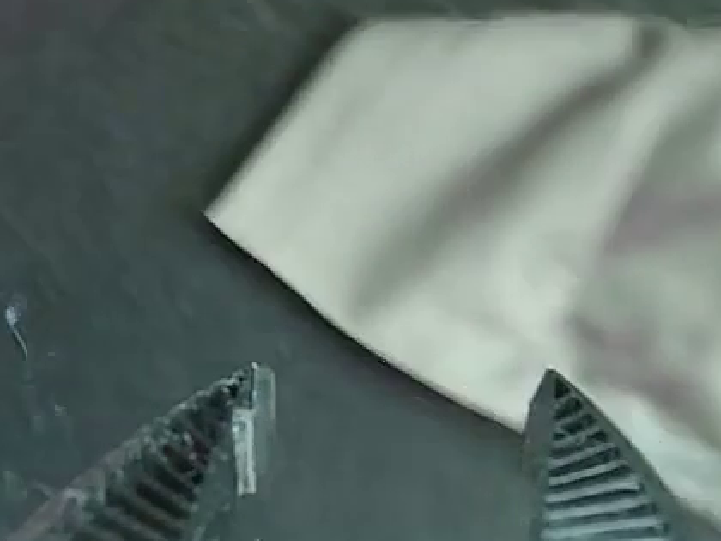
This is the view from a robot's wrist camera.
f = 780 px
Tell me how far into the scene the grey shirt seen at <562, 194> sits, measured from the camera.
That's 22.6 centimeters.
Could you estimate how far the spot at pixel <261, 306> is from the camera?
Approximately 23.1 centimeters.
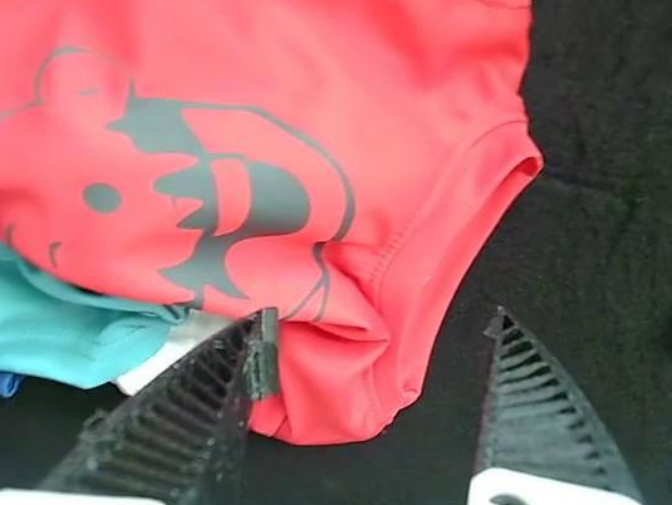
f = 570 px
Tell me how far into the scene the black desk seen at <638, 145> sits, measured from the camera.
That's 28.4 centimeters.
Could you estimate how far the red shirt seen at <249, 106> is from the camera?
Approximately 18.9 centimeters.
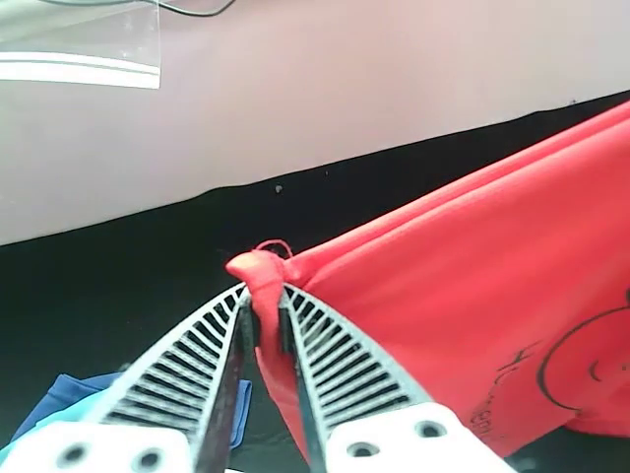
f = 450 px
Tell me how far into the scene the spot at pixel <324, 227> sits, measured from the camera.
That's 53.1 centimeters.
Could you estimate how far the spot at pixel <372, 374> is from the camera?
Approximately 9.1 centimeters.
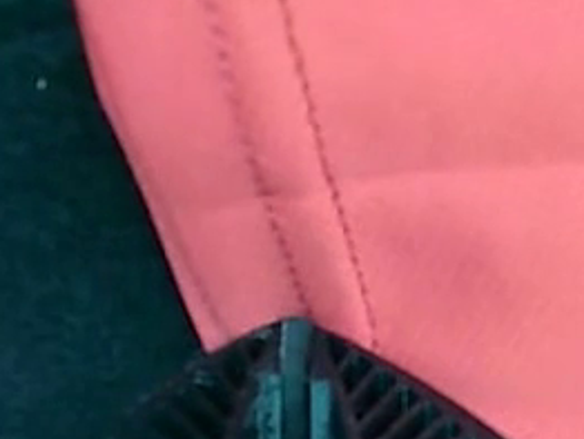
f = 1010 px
Tell me how far into the scene the spot at pixel <388, 201> sits, measured from the camera.
That's 13.3 centimeters.
Could you estimate how far the spot at pixel <293, 299> is from the camera?
Approximately 13.8 centimeters.
